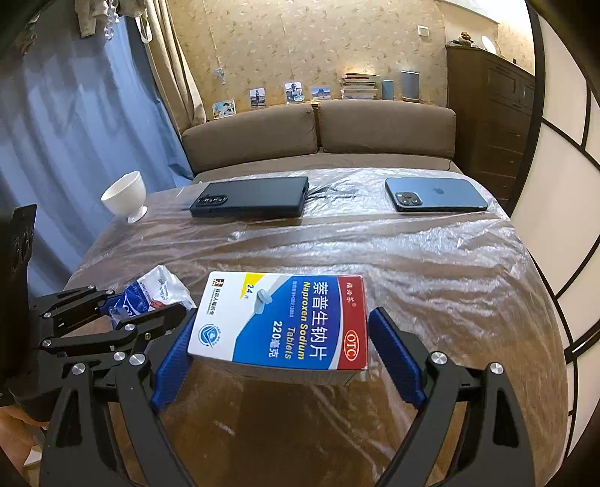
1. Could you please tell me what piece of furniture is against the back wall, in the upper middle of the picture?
It is a brownish-grey sofa.
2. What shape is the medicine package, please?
A rectangular box
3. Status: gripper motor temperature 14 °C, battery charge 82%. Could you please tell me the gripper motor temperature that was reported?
14 °C
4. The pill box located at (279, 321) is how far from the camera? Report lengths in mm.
92 mm.
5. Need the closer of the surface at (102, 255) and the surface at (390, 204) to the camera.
The surface at (390, 204).
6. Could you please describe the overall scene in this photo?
A gripper with blue pads is positioned around a medicine box above a table covered in clear plastic. Two phones, a small white cup and a crumpled packet are also on the table. Behind it are a sofa, a dark wooden cabinet and a blue curtain.
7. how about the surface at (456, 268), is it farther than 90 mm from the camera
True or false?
True.
